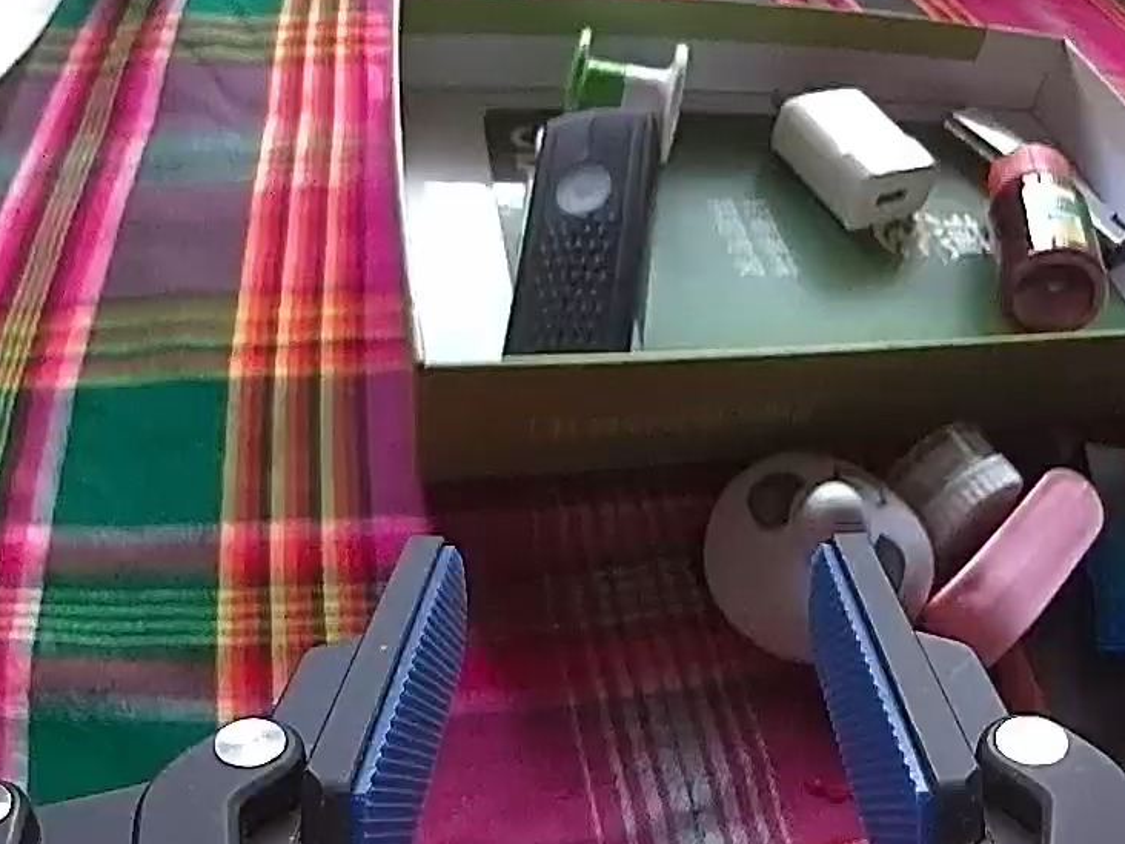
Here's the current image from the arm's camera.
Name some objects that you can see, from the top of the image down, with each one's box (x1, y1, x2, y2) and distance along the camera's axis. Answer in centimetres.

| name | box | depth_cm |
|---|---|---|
| white power adapter | [772, 88, 936, 232] | 25.3 |
| black remote control | [504, 108, 661, 357] | 19.3 |
| white round plastic object | [704, 452, 933, 663] | 17.3 |
| pink plastic object | [918, 469, 1105, 666] | 16.3 |

